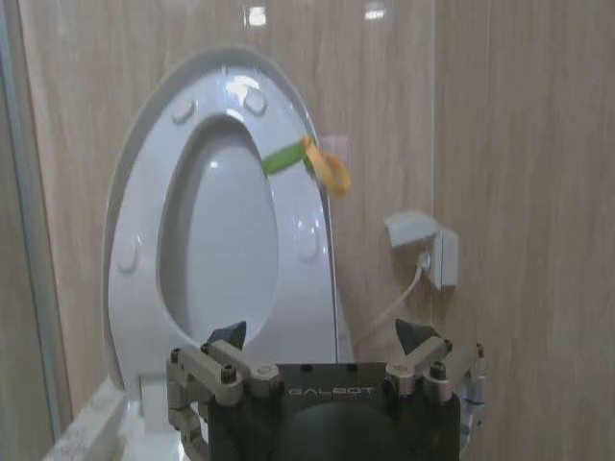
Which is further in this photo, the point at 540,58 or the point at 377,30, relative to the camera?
the point at 377,30

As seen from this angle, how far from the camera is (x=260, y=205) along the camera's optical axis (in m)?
0.58

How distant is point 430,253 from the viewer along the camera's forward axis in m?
0.73

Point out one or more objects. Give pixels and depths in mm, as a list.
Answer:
- lid (222, 231): 584 mm

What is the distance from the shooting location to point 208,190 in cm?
58.9

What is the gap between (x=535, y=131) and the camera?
460 millimetres

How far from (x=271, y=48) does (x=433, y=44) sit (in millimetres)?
429

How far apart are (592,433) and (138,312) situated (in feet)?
2.12

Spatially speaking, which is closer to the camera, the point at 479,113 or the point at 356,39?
the point at 479,113

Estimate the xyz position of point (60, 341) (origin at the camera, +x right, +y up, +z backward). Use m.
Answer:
(-0.721, -0.235, -0.906)

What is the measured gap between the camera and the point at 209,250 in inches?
22.93

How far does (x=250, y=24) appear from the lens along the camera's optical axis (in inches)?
32.29

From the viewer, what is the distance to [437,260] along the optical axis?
707mm

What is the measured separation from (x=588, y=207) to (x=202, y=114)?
0.58 metres

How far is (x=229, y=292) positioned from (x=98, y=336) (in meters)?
0.58

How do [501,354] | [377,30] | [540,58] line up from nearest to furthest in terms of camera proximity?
[540,58], [501,354], [377,30]

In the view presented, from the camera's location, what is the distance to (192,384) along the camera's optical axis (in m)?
0.15

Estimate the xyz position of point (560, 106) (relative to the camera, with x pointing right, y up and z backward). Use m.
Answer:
(0.340, 0.129, -0.414)
